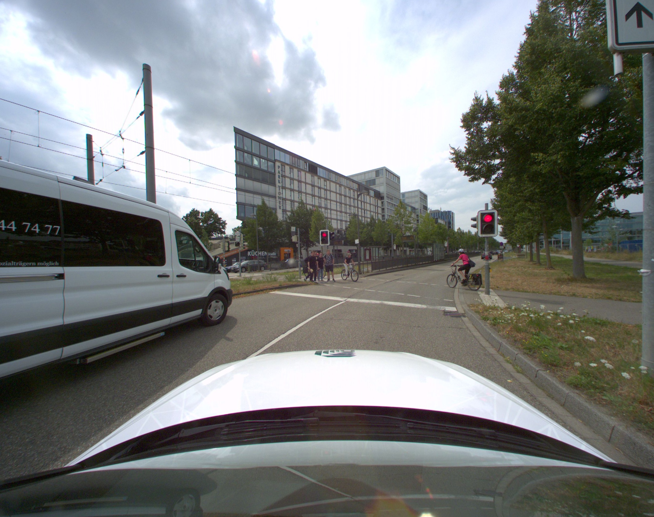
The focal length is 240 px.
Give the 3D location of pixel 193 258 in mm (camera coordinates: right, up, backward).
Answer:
(-2858, -28, -5051)

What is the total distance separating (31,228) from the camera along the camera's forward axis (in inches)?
94.6

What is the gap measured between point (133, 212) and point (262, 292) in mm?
6600

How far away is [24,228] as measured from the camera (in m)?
2.33

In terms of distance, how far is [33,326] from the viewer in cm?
239

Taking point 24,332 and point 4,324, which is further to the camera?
point 24,332

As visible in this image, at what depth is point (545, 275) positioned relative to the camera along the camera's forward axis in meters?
15.1

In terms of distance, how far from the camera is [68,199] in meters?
2.79

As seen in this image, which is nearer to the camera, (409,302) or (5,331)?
(5,331)

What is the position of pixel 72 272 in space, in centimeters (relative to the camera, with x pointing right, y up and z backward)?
(-291, -17, -275)

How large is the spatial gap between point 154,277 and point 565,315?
8218 millimetres

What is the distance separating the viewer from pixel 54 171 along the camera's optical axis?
2.74 metres

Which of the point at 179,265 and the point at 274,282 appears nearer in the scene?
the point at 179,265

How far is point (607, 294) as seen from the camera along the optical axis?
8193mm

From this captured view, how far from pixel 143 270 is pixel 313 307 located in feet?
14.3

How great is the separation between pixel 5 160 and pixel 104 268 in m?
1.33

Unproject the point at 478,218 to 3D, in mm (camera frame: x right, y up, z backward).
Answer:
(5557, 1456, -9286)

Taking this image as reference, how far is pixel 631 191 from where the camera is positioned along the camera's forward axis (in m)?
9.78

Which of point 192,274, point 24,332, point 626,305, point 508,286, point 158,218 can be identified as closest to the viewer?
point 24,332

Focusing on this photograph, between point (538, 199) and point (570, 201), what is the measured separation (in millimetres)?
1526

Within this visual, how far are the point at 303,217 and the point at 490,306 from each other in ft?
139

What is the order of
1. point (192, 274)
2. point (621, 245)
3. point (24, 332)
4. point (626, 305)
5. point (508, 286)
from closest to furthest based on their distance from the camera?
point (24, 332) → point (192, 274) → point (626, 305) → point (508, 286) → point (621, 245)

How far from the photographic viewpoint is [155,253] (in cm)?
387
